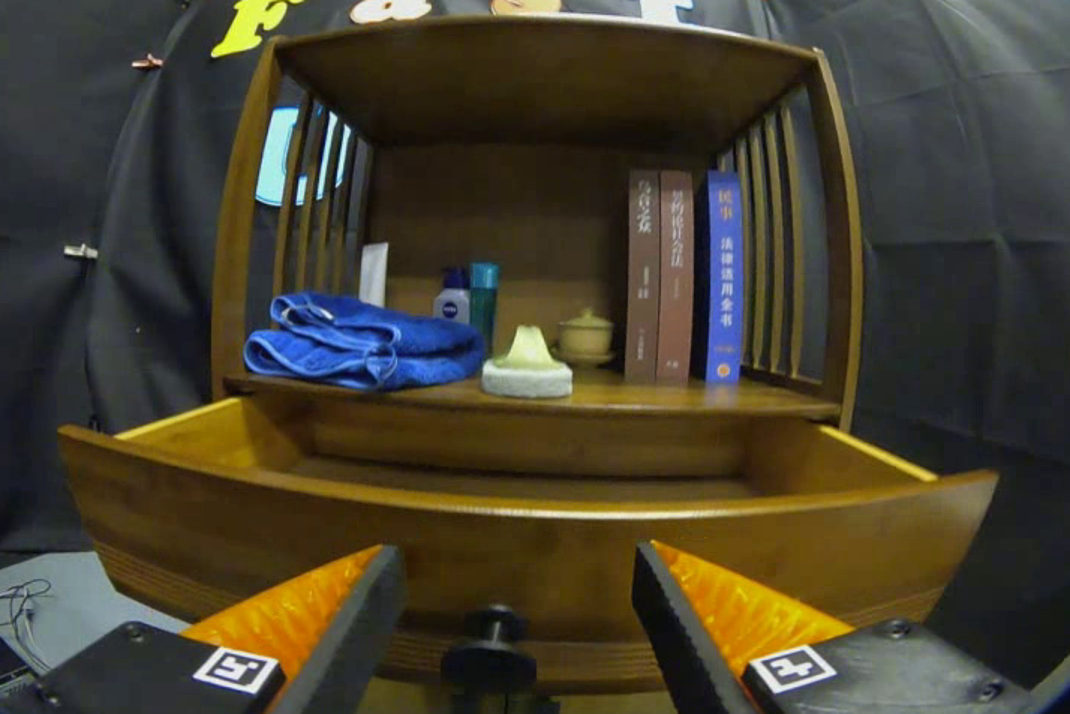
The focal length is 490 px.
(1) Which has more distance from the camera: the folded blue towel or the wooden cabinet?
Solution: the wooden cabinet
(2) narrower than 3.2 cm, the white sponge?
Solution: no
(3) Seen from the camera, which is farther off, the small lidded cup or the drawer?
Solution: the small lidded cup
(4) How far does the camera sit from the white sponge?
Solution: 37.5 cm
